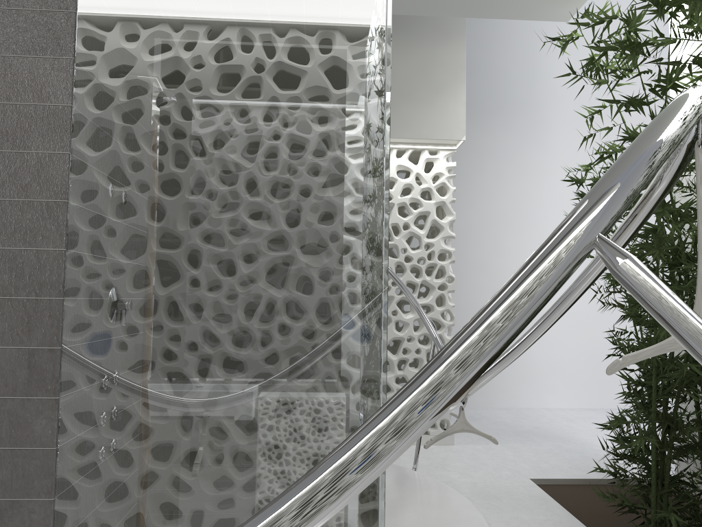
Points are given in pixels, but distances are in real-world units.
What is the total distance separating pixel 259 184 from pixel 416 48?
494 centimetres

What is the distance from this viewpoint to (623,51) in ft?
10.6

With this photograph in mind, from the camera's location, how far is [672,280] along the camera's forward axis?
3933mm

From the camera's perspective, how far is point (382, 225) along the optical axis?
5.61 ft

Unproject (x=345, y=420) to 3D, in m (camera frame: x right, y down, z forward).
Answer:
(-0.02, 0.43, 1.67)

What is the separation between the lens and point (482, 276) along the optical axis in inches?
344

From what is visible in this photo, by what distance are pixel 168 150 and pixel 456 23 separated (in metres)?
5.21

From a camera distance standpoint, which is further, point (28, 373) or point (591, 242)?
point (28, 373)

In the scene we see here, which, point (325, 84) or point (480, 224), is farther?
point (480, 224)

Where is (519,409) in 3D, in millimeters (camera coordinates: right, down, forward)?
(2375, 2048, 8545)

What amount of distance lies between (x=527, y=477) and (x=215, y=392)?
4.27 m

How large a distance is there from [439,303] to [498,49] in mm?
4406

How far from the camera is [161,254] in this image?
1672mm

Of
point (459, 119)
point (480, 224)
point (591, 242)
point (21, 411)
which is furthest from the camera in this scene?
point (480, 224)

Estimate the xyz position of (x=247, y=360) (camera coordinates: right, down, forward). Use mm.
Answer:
(-283, 266, 1669)

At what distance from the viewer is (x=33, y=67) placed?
168 centimetres

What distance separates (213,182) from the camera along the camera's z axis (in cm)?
169

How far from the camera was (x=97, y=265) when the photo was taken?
1.66 metres

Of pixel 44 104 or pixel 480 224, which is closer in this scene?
pixel 44 104

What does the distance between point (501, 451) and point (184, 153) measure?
532 cm

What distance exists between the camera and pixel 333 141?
1.72 metres

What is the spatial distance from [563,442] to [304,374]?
5.69m

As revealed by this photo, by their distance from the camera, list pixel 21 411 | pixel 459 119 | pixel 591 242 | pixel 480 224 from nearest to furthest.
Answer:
1. pixel 591 242
2. pixel 21 411
3. pixel 459 119
4. pixel 480 224
